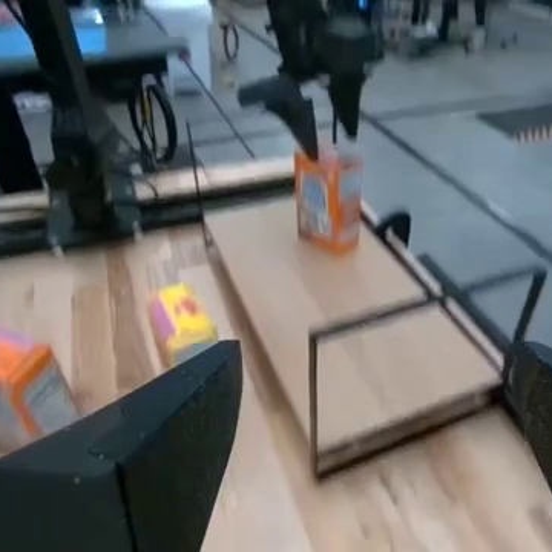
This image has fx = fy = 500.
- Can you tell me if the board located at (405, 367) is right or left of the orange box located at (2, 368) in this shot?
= right
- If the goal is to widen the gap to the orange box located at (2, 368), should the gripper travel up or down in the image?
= up
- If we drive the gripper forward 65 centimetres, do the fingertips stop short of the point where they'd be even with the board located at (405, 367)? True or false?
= false
